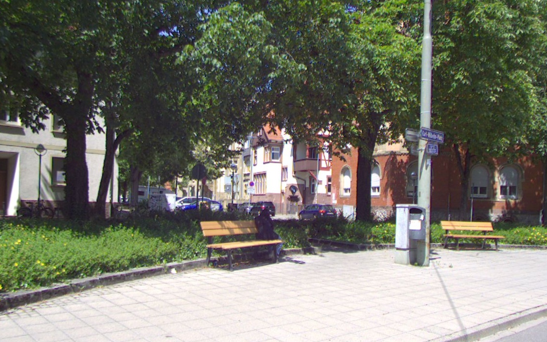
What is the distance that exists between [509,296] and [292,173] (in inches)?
1995

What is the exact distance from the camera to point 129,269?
23.8 feet

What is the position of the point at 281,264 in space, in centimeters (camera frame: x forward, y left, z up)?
(951, -16, -179)

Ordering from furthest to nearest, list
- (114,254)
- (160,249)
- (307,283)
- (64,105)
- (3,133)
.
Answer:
1. (3,133)
2. (64,105)
3. (160,249)
4. (307,283)
5. (114,254)

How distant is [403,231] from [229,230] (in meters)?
4.31

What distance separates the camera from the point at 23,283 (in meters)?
5.58

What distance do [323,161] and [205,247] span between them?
155 feet

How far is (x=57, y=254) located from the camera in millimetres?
6428

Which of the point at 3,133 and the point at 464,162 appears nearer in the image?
the point at 3,133

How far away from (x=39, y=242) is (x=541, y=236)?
641 inches

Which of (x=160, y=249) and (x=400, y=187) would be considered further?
(x=400, y=187)

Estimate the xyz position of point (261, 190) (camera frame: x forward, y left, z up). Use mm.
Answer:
(63443, 1581, -2526)

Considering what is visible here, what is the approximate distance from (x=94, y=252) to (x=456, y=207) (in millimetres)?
33771

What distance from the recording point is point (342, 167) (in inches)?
1729

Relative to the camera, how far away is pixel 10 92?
1058 cm

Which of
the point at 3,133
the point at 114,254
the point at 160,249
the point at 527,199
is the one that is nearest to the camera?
the point at 114,254

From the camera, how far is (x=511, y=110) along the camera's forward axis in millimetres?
16221

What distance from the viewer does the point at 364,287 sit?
7.75 meters

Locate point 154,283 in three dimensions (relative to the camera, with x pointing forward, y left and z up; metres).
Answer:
(6.86, 1.74, -1.58)

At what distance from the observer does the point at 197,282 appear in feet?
23.4

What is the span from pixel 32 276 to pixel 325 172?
51.1 meters

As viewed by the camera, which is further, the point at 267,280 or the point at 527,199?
the point at 527,199

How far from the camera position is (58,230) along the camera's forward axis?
336 inches
